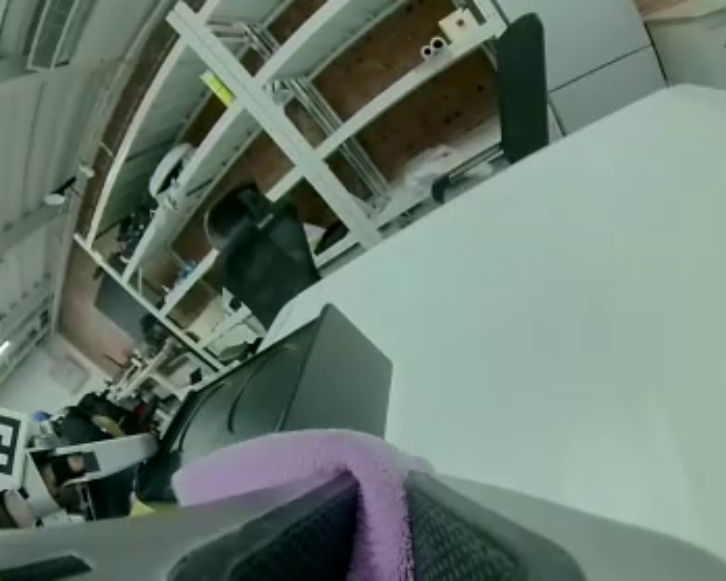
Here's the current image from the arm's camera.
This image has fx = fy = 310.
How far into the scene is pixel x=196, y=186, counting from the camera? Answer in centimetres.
208.5 centimetres.

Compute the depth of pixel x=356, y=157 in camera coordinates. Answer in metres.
1.970 metres.

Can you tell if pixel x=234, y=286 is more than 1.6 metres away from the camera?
No.

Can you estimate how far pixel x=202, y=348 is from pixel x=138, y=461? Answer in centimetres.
280.4 centimetres.

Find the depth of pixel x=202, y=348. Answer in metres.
2.721 metres.

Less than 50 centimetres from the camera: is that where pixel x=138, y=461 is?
Yes.

